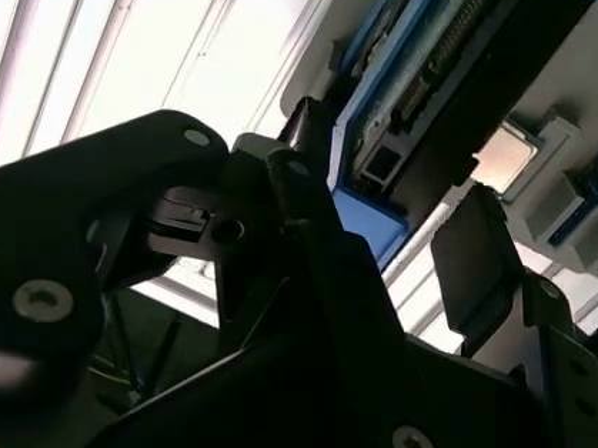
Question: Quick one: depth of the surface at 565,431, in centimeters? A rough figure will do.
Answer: Roughly 7 centimeters

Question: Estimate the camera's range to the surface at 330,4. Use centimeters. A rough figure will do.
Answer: Roughly 26 centimeters

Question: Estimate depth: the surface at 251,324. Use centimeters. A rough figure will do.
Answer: Roughly 10 centimeters

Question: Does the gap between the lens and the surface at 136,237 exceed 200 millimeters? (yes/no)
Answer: No

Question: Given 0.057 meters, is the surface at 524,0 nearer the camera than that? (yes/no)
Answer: No

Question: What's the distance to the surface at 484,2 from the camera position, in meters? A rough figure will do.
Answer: Roughly 0.11 meters

